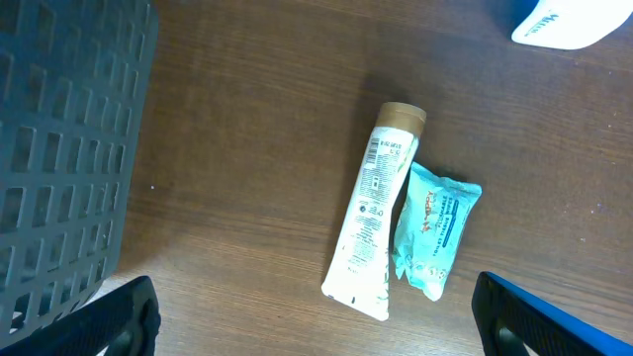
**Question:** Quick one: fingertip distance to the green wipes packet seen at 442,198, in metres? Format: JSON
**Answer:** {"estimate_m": 0.258}

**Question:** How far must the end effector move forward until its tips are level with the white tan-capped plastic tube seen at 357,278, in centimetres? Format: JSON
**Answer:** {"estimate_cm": 17.6}

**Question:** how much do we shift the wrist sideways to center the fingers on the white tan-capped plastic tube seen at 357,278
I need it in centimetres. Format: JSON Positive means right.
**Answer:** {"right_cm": 4.1}

